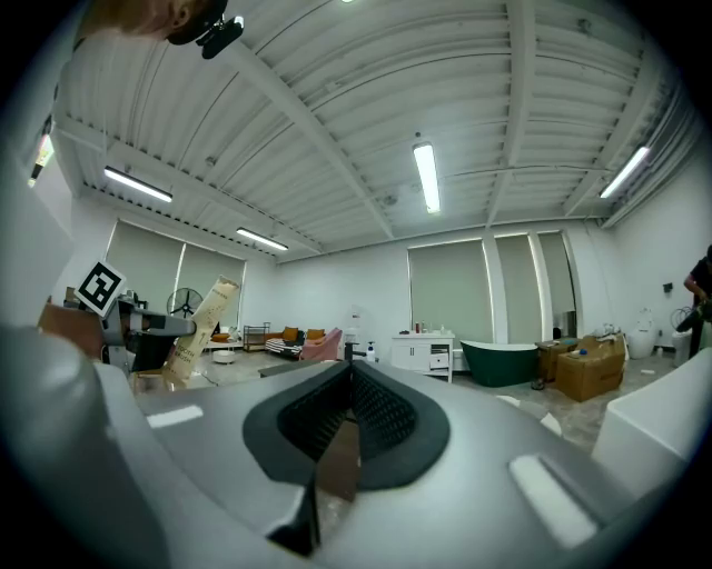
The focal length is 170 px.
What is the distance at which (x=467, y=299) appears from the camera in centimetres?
290.3

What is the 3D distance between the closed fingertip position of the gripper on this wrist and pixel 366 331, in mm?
3610

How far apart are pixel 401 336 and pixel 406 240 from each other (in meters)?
2.103

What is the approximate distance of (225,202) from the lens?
227.5 cm

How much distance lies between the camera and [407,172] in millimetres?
2008

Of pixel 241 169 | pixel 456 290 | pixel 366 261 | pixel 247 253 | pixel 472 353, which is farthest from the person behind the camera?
pixel 247 253

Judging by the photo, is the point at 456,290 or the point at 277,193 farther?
the point at 456,290

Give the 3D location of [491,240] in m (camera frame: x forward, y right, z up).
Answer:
(2.855, 2.742, 0.848)

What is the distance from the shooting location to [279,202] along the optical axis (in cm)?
266.1

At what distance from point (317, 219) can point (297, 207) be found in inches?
20.59

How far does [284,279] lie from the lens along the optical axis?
502.9 cm

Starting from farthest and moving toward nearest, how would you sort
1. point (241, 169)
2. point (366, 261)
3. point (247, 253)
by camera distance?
point (247, 253) → point (366, 261) → point (241, 169)

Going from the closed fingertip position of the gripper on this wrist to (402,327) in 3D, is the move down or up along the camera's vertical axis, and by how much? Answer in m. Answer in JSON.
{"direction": "down", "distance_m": 0.867}

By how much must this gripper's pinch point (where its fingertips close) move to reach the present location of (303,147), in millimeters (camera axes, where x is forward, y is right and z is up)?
(1529, -635, 1660)

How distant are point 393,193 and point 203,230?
466.5cm

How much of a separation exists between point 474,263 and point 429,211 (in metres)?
1.580

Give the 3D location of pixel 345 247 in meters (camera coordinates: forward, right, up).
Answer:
(4.111, -0.289, 0.864)

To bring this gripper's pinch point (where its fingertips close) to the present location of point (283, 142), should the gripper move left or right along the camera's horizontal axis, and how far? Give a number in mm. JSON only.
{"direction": "left", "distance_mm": 854}

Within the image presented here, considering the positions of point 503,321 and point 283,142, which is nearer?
point 283,142

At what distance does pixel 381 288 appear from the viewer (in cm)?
364.9

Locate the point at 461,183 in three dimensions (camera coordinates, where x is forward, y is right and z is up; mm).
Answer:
(2104, 1581, 1494)

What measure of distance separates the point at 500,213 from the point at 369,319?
11.446 ft

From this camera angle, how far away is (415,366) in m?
2.496

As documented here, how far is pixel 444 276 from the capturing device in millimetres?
3182

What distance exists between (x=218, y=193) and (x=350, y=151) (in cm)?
227.5

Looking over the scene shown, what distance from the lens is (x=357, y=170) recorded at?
2003mm

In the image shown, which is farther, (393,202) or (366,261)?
(366,261)
